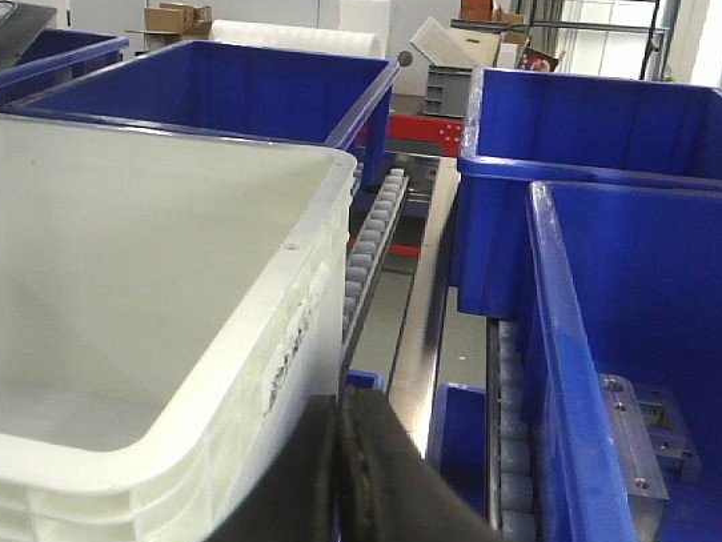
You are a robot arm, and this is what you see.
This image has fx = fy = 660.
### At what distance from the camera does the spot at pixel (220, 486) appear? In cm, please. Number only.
23

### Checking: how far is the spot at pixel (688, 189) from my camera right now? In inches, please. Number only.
23

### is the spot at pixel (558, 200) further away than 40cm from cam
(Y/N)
Y

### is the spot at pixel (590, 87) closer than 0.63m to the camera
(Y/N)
N

